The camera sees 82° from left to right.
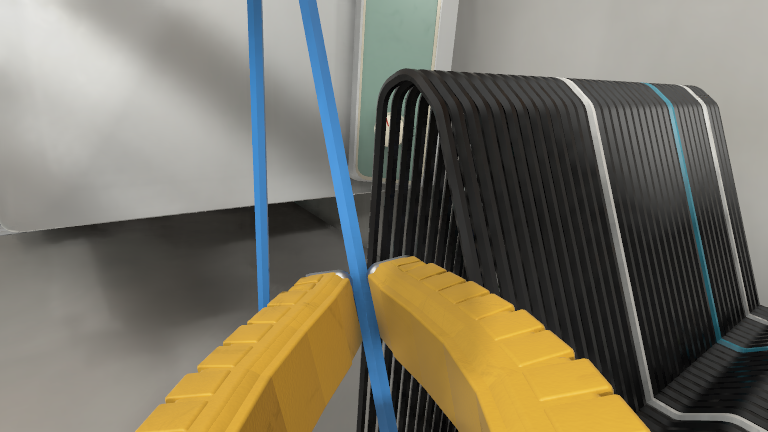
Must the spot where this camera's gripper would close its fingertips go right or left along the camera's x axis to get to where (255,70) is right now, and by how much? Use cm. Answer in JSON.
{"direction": "left", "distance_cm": 5.4}

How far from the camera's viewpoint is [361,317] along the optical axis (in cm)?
15.9

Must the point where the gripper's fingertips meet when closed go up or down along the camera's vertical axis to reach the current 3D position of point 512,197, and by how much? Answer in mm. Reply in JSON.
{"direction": "up", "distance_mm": 42}

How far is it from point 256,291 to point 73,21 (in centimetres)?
63.0

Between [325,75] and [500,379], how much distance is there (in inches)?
4.70

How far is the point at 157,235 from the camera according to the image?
49.55 inches

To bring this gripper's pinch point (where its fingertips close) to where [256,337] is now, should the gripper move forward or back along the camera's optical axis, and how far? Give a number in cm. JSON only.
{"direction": "back", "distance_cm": 4.6}

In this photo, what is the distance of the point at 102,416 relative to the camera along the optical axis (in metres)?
0.645

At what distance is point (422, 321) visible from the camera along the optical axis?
0.384 feet

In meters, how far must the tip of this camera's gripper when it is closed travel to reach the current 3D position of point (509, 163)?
0.132

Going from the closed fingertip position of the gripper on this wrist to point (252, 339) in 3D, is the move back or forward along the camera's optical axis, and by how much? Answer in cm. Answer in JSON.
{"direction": "back", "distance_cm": 4.6}

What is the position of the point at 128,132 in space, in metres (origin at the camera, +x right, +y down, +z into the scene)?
(-0.343, -0.112, 0.597)

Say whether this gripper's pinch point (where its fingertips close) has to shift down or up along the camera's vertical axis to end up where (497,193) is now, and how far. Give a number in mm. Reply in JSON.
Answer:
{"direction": "up", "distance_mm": 44}

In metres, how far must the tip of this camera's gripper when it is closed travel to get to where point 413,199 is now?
0.150

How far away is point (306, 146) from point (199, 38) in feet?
0.728

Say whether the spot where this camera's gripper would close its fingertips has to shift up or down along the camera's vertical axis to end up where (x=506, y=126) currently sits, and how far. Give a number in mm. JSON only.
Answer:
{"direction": "up", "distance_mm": 83}

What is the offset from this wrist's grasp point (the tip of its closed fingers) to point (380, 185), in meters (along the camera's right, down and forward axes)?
(0.005, -0.051, 0.118)

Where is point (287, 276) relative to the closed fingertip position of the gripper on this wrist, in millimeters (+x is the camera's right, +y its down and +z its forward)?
(-228, 115, 919)

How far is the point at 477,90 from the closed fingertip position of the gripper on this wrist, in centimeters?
14.8

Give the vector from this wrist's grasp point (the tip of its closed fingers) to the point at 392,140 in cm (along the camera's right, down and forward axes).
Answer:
(1.2, -7.9, 11.4)
